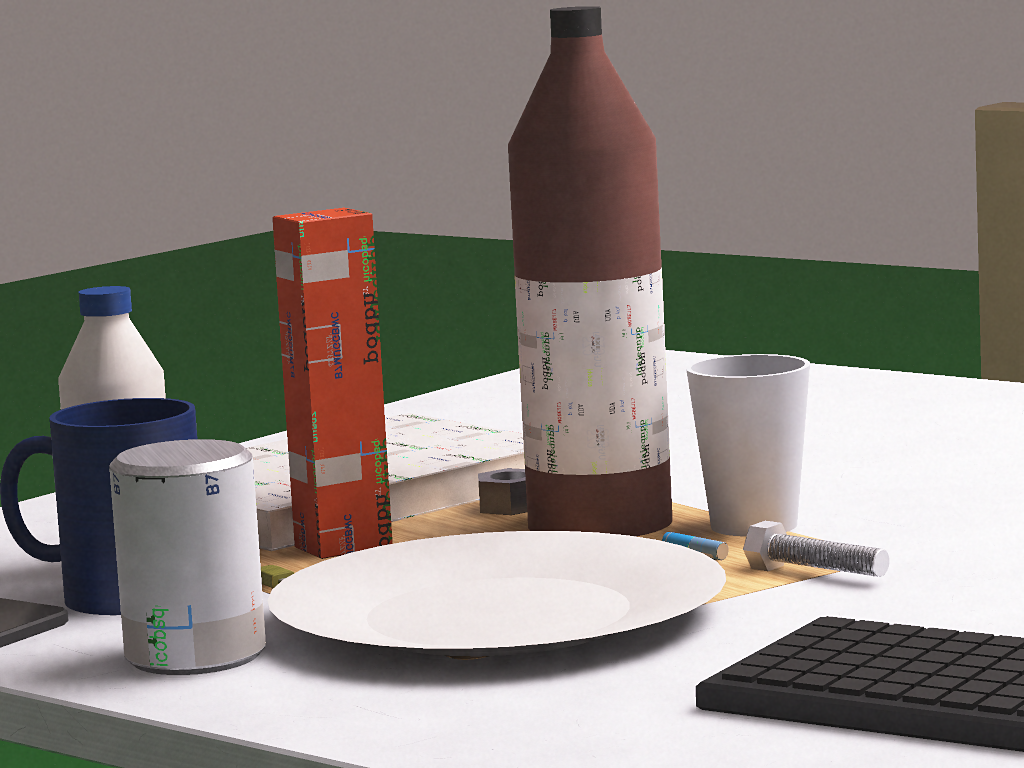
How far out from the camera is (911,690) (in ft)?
4.654

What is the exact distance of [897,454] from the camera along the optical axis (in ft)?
6.560

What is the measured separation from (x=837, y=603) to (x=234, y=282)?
559.4 cm

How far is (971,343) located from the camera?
5.882 meters

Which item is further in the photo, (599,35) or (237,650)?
(599,35)

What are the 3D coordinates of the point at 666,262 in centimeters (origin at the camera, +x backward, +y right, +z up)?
(-711.5, 36.0, 28.3)

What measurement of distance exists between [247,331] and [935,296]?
1.457 meters

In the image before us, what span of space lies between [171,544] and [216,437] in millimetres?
3831

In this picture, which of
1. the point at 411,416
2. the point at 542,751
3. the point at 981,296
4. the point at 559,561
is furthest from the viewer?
the point at 981,296

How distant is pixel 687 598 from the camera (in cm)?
161.0

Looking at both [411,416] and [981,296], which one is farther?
[981,296]

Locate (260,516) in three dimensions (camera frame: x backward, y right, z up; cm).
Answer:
(-183.0, -15.1, -7.9)

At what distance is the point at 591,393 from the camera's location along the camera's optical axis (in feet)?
5.878

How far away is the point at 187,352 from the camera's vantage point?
6.249 metres

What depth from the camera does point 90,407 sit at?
5.733 feet

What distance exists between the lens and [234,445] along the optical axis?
5.229 ft

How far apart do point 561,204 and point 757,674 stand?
0.407 metres

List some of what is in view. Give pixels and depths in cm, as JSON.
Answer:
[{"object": "cup", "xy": [750, 437], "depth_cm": 178.0}, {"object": "battery", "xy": [699, 544], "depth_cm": 175.1}]
